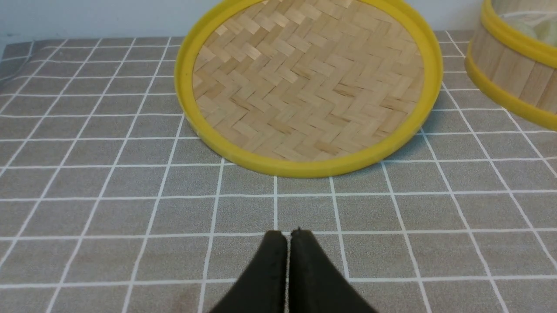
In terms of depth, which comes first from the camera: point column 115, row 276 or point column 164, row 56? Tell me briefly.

It's point column 115, row 276.

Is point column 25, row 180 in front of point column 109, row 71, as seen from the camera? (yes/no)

yes

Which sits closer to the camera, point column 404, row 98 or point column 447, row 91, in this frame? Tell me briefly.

That would be point column 404, row 98.

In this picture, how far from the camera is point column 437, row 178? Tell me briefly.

Roughly 340mm.

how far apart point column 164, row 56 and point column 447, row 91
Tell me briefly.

~335mm

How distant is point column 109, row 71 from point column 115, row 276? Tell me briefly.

That's roughly 274mm.

